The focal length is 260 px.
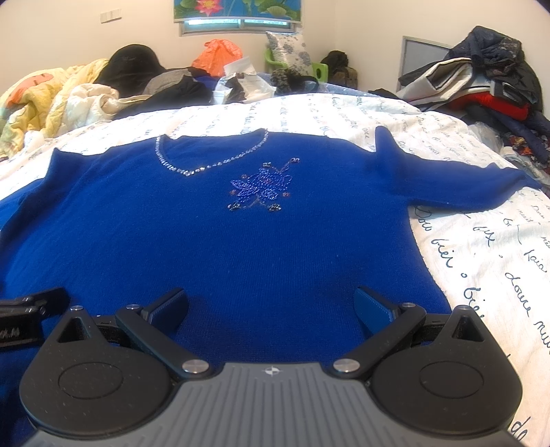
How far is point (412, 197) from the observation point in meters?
0.22

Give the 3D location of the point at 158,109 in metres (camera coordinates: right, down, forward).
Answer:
(-0.323, -0.340, 0.613)

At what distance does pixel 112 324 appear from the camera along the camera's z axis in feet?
0.25

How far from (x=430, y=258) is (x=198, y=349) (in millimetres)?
174

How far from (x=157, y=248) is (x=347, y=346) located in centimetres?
14.3

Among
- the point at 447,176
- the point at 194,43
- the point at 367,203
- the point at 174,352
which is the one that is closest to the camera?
the point at 174,352

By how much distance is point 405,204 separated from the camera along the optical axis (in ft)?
0.69

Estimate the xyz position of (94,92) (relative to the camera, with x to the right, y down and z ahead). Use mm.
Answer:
(-577, -443, 581)

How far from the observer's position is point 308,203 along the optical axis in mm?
214

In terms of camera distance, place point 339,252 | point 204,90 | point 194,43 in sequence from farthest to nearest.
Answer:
point 194,43
point 204,90
point 339,252

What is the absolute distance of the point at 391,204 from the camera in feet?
0.69

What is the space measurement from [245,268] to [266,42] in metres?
2.54

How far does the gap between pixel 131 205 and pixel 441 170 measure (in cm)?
37.4

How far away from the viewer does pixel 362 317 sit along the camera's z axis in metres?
0.12

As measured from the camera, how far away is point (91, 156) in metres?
0.32

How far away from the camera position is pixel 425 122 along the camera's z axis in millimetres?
495

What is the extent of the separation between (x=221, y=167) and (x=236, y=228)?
12.1cm

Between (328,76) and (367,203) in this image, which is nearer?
(367,203)

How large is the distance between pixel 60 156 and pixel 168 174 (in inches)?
8.08

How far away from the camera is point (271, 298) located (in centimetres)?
14.3

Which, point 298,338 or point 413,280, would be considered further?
point 413,280

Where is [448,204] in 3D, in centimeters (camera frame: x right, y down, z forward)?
(18.4, -2.8, 22.3)

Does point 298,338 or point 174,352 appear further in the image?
point 298,338
